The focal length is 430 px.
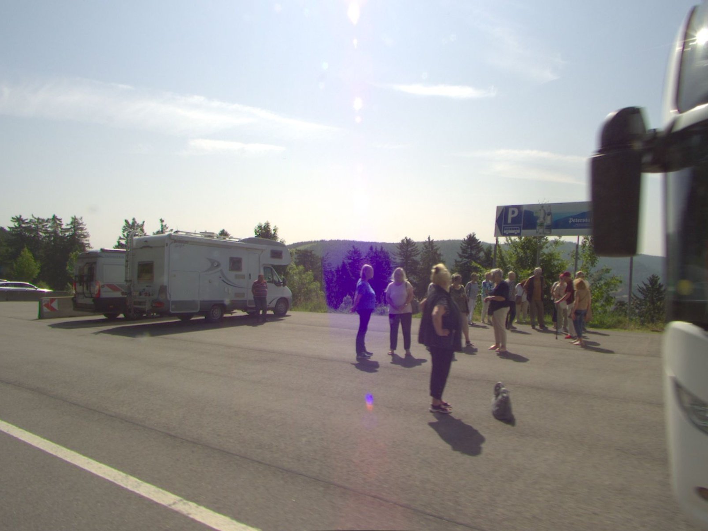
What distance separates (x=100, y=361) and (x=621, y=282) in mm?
18992

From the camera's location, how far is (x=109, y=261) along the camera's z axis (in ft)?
51.5

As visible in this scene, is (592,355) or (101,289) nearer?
(592,355)

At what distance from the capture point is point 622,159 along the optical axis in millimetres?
1677

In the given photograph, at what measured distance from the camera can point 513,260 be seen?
1882 centimetres

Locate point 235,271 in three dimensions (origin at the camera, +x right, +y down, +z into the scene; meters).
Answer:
(-4.27, 0.20, 15.77)

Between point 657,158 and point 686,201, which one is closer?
point 657,158

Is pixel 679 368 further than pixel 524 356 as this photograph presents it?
No

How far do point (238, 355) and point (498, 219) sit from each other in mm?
12823

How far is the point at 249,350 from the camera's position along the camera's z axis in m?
9.26

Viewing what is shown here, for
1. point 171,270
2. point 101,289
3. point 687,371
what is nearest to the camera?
point 687,371

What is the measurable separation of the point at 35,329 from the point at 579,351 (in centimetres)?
1507

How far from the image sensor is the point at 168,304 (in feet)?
44.7

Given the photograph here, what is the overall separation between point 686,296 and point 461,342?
284cm

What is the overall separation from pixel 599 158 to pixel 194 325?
14.3m

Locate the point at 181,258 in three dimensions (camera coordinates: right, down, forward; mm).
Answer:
(-5552, -206, 14056)

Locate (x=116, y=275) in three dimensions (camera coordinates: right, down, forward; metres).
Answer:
(-8.59, 0.33, 15.82)

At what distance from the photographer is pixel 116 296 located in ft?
51.8

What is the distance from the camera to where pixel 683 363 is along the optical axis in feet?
25.3

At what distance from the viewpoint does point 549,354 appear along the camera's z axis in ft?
28.4

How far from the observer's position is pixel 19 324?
14.8 m

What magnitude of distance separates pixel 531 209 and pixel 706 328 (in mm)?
16322

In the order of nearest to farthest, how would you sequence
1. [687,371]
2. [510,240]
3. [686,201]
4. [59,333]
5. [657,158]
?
[657,158], [686,201], [687,371], [59,333], [510,240]
